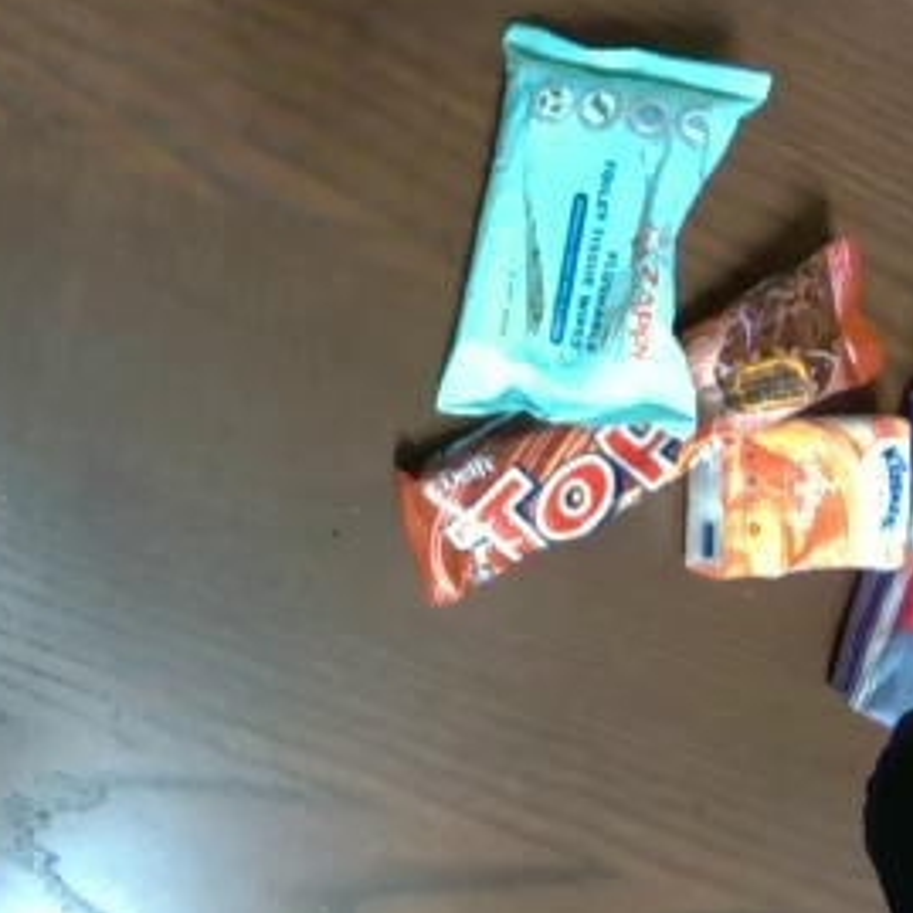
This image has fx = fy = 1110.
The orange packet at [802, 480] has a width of 2 inches.
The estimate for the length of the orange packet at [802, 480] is 3 inches.
